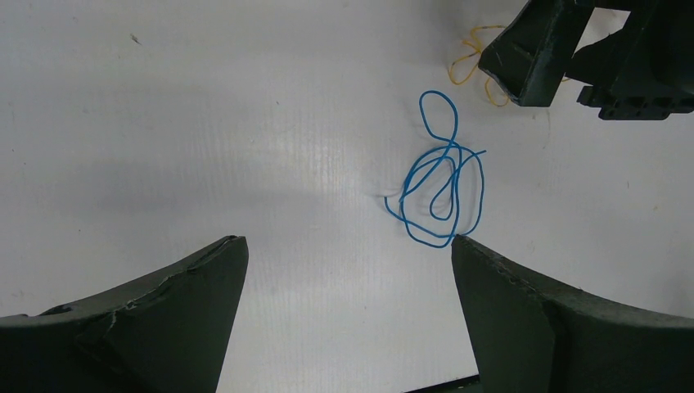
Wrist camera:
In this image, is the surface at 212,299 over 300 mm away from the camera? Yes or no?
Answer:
No.
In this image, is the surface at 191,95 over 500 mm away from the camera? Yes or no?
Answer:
No.
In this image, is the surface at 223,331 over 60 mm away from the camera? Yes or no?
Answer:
Yes.
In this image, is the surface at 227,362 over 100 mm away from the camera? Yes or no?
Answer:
Yes.
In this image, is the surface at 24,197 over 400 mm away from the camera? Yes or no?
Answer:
No.
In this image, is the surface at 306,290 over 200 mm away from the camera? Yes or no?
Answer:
Yes.
